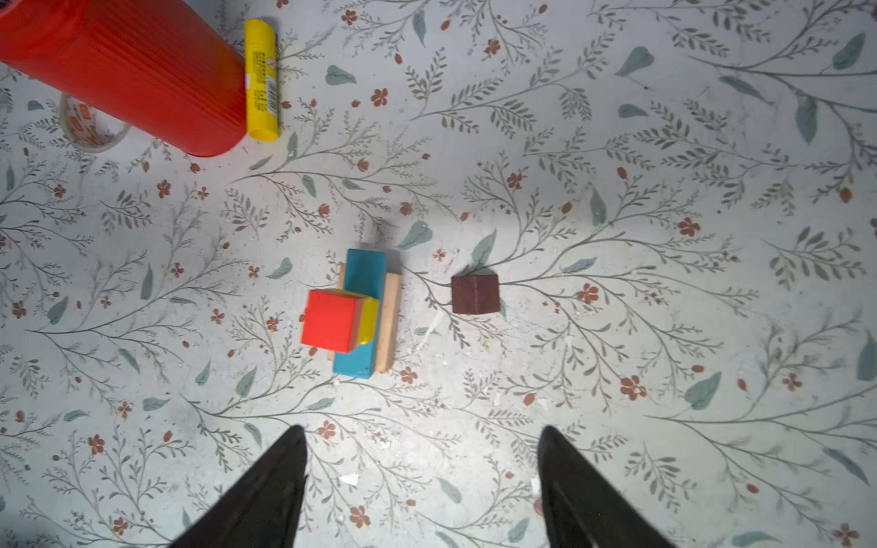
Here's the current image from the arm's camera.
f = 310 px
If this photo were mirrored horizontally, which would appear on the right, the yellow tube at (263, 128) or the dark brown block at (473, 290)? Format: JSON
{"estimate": "the yellow tube"}
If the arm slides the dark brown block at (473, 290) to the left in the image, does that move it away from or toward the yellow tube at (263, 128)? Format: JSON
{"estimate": "toward"}
